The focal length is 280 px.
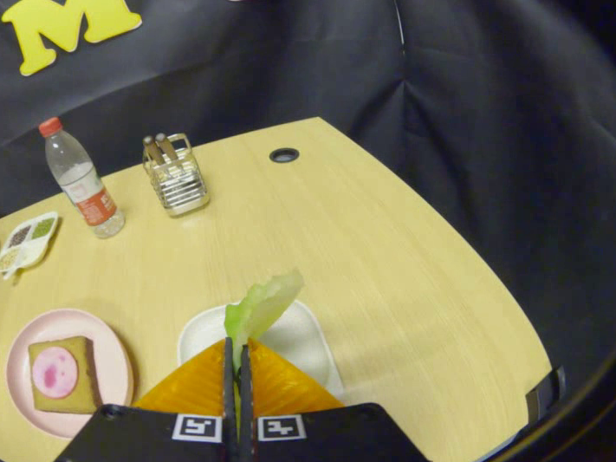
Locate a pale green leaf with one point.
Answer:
[263,304]

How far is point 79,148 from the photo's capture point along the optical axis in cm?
27.1

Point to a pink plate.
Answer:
(25, 369)

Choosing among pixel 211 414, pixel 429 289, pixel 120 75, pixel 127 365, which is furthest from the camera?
pixel 120 75

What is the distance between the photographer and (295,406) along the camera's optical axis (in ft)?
0.260

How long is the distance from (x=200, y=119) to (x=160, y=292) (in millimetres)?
576

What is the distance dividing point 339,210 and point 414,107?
0.596 metres

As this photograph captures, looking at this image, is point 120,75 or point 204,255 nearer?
point 204,255

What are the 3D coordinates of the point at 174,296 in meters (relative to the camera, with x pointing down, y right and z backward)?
(0.091, -0.151, -0.290)

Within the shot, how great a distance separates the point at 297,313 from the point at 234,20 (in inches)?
29.60

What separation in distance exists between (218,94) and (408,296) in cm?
69.2

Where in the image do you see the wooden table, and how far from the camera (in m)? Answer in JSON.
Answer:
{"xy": [395, 265], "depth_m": 0.310}

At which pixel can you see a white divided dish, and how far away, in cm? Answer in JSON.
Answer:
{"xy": [29, 242], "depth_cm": 32.7}

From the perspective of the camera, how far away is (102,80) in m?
0.448

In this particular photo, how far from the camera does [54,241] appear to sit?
353mm

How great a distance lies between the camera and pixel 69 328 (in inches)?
8.67

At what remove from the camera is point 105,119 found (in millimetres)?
520

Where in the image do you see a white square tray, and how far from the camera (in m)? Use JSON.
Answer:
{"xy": [305, 338], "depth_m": 0.244}

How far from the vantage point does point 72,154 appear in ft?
0.856

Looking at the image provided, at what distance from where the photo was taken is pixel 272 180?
17.83 inches

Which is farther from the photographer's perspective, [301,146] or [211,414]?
[301,146]

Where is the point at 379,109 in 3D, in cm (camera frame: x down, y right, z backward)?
(-43.9, 25.1, -80.8)

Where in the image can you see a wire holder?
[174, 172]
